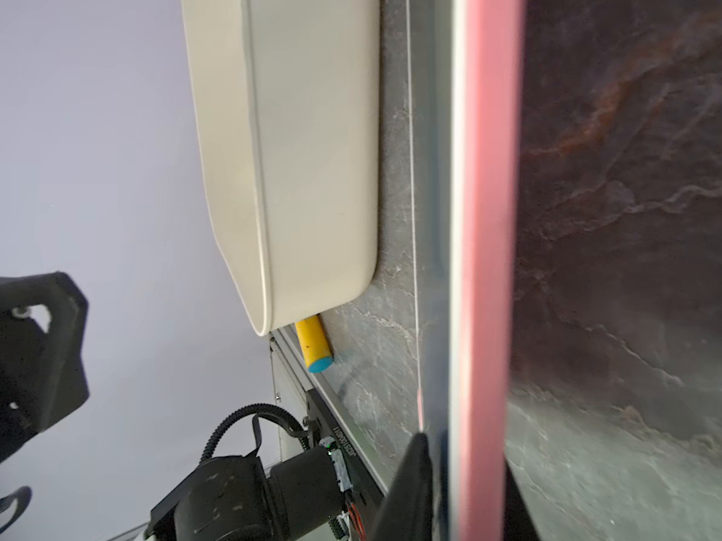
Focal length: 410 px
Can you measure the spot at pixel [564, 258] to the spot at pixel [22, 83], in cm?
58.8 centimetres
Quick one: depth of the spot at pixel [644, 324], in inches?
4.6 inches
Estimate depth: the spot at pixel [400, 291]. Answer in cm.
27.0 centimetres
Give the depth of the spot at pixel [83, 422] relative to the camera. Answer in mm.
647 millimetres
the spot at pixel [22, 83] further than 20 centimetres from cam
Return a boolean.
true
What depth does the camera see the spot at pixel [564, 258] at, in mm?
141 millimetres
